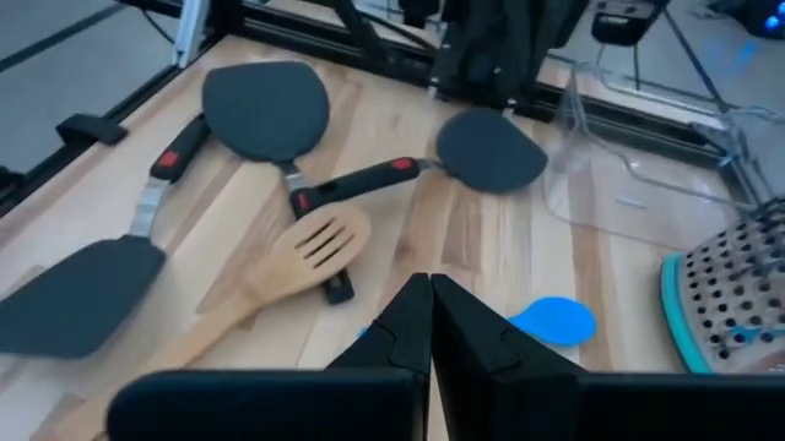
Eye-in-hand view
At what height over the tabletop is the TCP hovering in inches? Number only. 8.1
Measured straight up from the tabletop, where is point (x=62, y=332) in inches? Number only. 1.5
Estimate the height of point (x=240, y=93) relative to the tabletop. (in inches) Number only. 1.8
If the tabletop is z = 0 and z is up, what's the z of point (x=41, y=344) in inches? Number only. 1.6
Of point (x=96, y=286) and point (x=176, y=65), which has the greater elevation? point (x=96, y=286)
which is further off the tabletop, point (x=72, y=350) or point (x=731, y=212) point (x=72, y=350)
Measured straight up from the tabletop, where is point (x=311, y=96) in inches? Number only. 1.6
